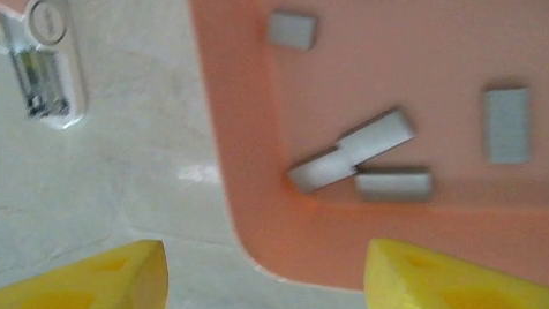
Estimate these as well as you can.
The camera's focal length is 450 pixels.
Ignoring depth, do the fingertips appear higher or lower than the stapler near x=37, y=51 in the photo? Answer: lower
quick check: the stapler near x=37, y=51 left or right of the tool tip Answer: left
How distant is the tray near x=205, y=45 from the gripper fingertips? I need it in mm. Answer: 78 millimetres
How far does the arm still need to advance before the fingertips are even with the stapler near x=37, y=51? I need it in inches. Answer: 5.0 inches
